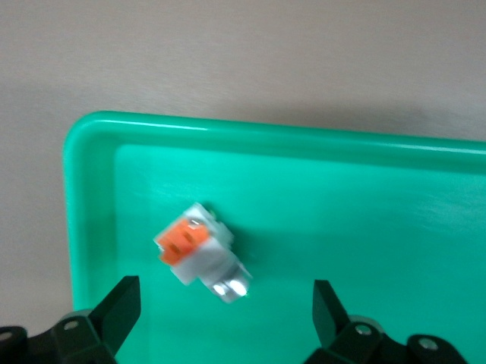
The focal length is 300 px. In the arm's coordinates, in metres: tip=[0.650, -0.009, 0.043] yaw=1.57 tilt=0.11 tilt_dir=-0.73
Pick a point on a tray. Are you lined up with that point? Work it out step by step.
Tray: at (364, 197)
Going straight down, the gripper lands at: (231, 277)
Gap right in the picture ≈ 0.087 m
Gap up in the picture ≈ 0.047 m
Picture right, in the arm's axes = (cos(yaw), sin(yaw)) = (cos(1.57), sin(1.57)) = (0.001, 1.000)
Picture up, in the arm's axes = (-sin(yaw), cos(yaw)) = (-1.000, 0.001)
Move = gap right × picture right + gap up × picture up = 0.087 × (0.001, 1.000) + 0.047 × (-1.000, 0.001) = (-0.047, 0.087) m
Goal = tip + move = (0.650, -0.009) + (-0.047, 0.087) = (0.603, 0.078) m
Distance to move = √((-0.047)² + 0.087²) = 0.099 m
Lined up (within 0.02 m)? 0.099 ≥ 0.02, so no
